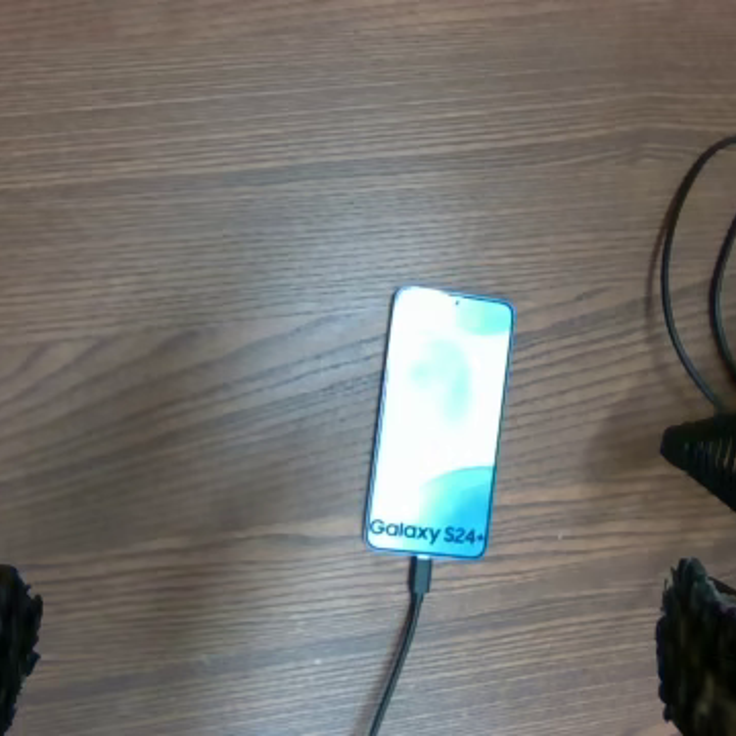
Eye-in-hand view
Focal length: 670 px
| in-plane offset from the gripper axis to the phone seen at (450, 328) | Right by 5.7 centimetres and down by 8.3 centimetres. |
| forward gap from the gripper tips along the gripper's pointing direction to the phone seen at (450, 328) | 30.2 centimetres. |
